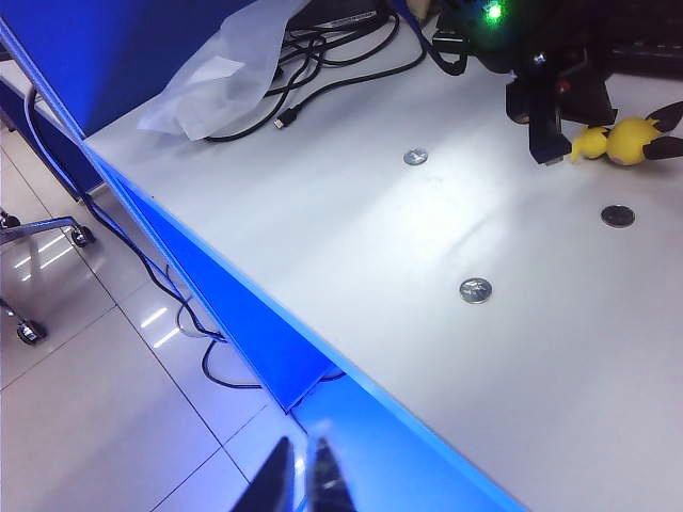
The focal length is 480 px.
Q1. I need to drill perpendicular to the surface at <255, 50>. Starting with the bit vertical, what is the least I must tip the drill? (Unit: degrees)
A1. 33

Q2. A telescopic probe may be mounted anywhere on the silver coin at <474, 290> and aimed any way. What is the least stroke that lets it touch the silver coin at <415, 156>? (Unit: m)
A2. 0.122

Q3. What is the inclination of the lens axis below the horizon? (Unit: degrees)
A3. 47

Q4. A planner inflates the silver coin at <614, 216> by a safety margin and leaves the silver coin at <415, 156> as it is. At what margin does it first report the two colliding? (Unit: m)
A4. 0.133

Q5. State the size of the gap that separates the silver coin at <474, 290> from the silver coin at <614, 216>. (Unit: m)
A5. 0.085

